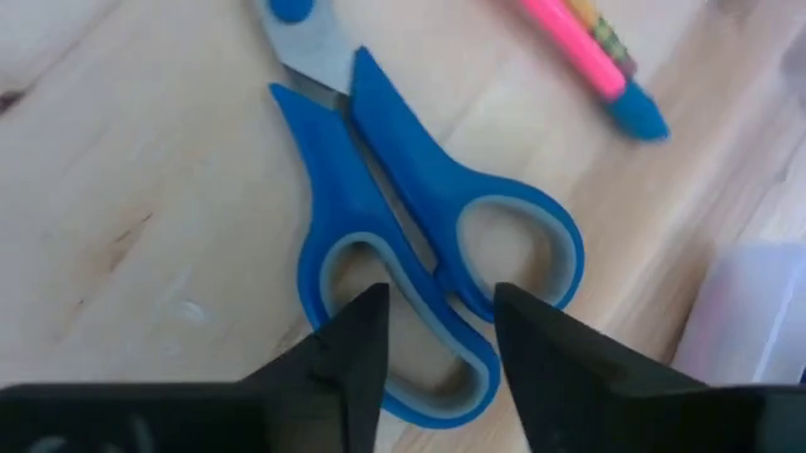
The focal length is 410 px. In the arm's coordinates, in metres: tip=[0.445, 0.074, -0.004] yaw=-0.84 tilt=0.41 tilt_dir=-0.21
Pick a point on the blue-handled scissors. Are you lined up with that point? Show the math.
Blue-handled scissors: pixel (377, 150)
Going straight down, the gripper lands at: (442, 298)
Gap right in the picture: about -0.018 m
Gap up in the picture: about 0.038 m
Picture right, in the arm's axes = (cos(yaw), sin(yaw)) = (cos(-0.84), sin(-0.84)) = (0.667, -0.745)
Picture up, in the arm's axes = (-sin(yaw), cos(yaw)) = (0.745, 0.667)
Move = gap right * picture right + gap up * picture up = -0.018 * (0.667, -0.745) + 0.038 * (0.745, 0.667) = (0.016, 0.039) m
Target = tip + move = (0.445, 0.074) + (0.016, 0.039) = (0.461, 0.113) m
Length of the move = sqrt(0.016^2 + 0.039^2) = 0.042 m
Lined up (within 0.02 m)? 0.042 >= 0.02, so no
